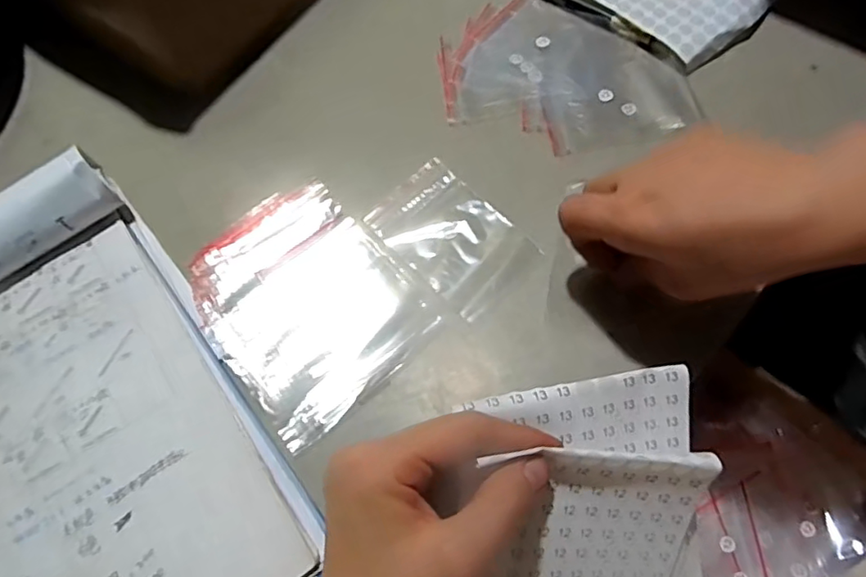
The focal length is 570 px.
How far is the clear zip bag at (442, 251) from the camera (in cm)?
36.0
